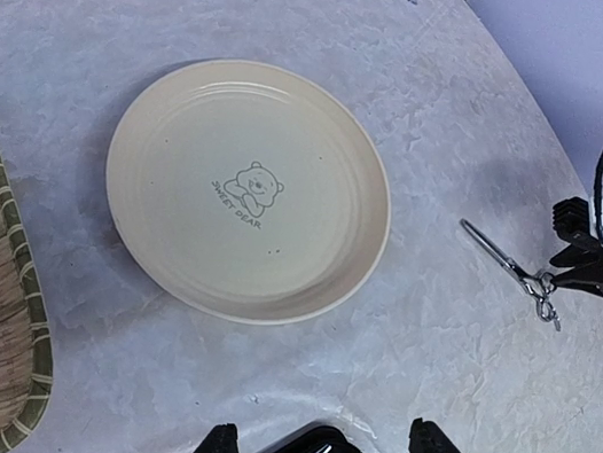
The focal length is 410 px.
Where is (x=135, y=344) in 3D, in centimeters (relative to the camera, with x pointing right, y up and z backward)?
(-9.9, -6.9, -22.1)

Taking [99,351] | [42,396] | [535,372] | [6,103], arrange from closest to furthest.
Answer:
[42,396] < [99,351] < [6,103] < [535,372]

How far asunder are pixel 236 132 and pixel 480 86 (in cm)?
35.2

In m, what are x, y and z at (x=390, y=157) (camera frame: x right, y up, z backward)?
(0.079, 0.062, -0.353)

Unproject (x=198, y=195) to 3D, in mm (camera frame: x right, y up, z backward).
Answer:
(-69, 21, -267)

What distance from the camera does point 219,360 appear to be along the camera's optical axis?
0.24 metres

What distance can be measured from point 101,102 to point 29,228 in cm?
10.8

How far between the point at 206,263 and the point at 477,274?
0.785 ft

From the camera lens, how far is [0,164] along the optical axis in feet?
0.63

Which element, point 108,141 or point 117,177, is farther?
point 108,141

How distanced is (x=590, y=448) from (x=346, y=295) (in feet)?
1.22

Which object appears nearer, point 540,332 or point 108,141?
point 108,141

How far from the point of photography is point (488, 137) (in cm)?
43.2

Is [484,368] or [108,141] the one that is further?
[484,368]

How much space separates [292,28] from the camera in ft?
1.23

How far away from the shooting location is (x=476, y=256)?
0.35m

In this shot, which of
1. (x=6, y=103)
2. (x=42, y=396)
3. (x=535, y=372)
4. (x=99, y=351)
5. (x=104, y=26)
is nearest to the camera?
(x=42, y=396)

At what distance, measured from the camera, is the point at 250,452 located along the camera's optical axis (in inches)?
8.71

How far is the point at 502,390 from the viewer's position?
30.8cm

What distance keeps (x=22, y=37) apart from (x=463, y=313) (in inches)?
17.59

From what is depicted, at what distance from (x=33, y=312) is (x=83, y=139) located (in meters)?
0.13

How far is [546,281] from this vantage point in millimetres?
380

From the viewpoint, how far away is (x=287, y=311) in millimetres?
247
